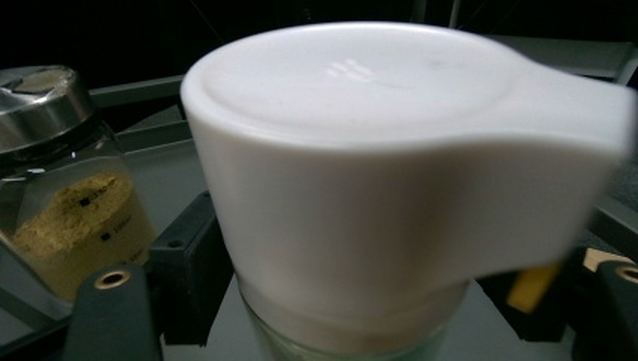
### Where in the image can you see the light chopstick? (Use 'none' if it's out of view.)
none

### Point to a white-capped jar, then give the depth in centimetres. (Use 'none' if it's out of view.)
361,187, 5 cm

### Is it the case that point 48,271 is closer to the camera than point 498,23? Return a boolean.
true

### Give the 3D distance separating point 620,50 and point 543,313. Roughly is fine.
Around 200 cm.

